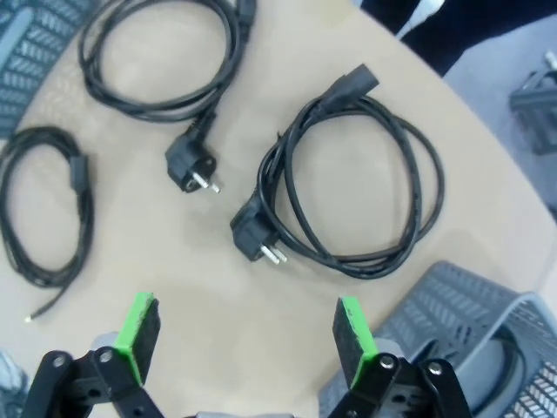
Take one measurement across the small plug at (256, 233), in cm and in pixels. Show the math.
Actual span ≈ 3.4 cm
Opposite edges: (235, 245), (272, 225)
Span in pixels = √((272 - 235)² + (245 - 225)²) = 42 px
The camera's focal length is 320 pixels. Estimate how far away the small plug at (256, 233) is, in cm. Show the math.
Depth = focal length · actual span / span in pixels = 320 · 3.4 / 42 = 25.9 cm
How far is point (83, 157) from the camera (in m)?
0.24
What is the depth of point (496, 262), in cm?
28.0
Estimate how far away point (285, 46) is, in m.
0.25
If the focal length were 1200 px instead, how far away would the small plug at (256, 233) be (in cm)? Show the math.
Depth = focal length · actual span / span in pixels = 1200 · 3.4 / 42 = 97.1 cm
